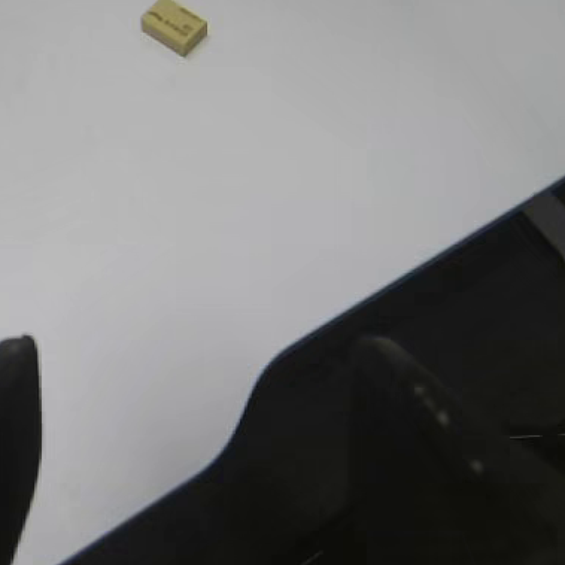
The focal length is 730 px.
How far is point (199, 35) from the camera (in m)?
0.402
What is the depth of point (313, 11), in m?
0.417
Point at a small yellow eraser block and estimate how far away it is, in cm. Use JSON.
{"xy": [170, 23], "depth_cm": 40.1}
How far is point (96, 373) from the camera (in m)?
0.324
